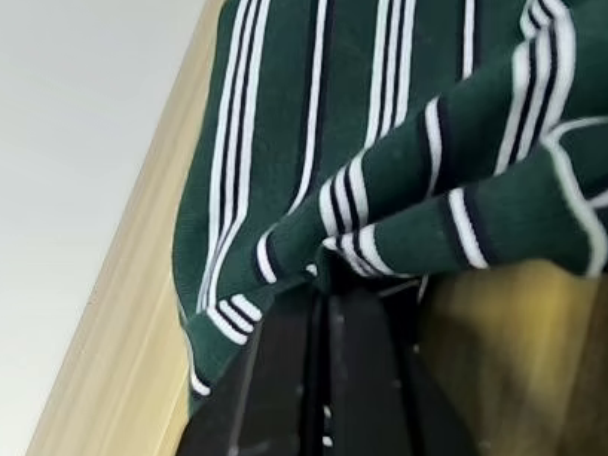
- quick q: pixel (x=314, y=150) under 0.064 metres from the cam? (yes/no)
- No.
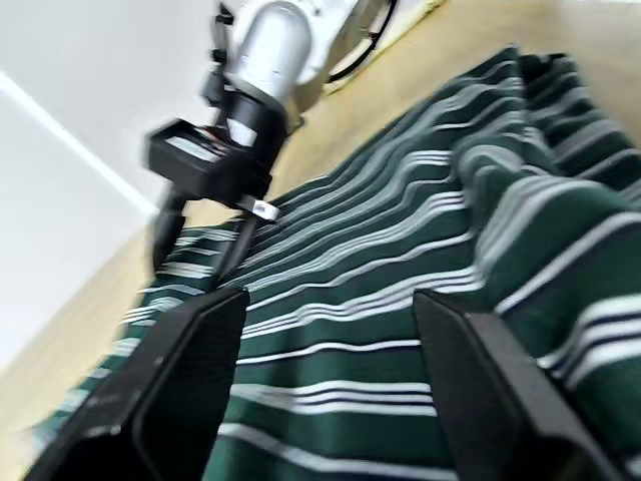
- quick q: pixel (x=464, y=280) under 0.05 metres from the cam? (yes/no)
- No.
